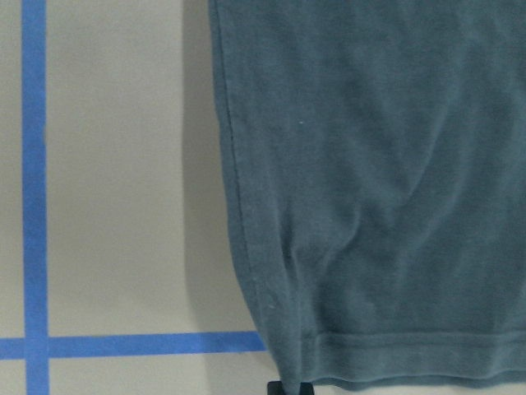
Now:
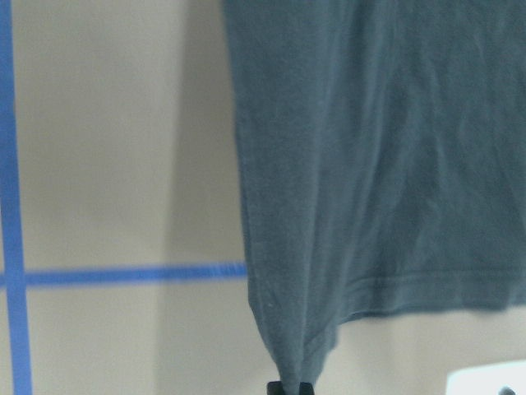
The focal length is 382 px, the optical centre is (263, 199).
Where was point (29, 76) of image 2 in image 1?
[62, 86]
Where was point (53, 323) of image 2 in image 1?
out of view
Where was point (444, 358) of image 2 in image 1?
out of view
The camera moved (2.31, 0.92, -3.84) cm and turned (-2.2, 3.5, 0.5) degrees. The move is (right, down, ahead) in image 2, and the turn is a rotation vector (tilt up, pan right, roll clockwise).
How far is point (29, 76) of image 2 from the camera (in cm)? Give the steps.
Same point in image 1: (62, 86)
Lens distortion: small
With the camera's turn undone = (62, 86) rotated by (2.2, -3.5, -0.5) degrees = (27, 67)
Parallax in y = 67 − 76 = -9 px, too small to triangulate
Depth ≈ 19.8 cm
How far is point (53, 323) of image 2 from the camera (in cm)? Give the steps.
Same point in image 1: out of view, so can't triangulate
Depth ≈ 21.2 cm
